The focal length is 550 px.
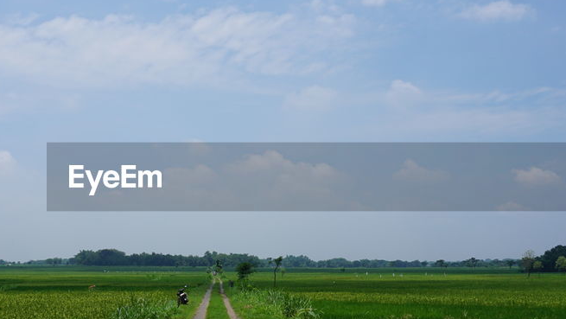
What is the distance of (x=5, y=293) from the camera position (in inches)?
1823

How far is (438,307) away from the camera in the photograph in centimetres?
3580

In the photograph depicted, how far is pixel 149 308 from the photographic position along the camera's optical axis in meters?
25.8

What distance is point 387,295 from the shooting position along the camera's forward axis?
51.7m

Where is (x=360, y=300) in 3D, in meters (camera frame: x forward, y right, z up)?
(42.56, 5.69, -10.79)

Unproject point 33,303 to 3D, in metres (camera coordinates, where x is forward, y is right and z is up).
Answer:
(32.22, -15.51, -8.96)

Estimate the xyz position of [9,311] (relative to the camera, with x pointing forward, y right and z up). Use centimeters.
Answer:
(2556, -1353, -758)

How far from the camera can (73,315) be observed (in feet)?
74.5

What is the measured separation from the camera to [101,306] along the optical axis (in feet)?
92.7

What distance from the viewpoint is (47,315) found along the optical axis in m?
23.4

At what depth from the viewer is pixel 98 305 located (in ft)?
95.9

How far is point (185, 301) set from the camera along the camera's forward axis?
3587cm

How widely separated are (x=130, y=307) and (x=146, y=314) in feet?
2.85
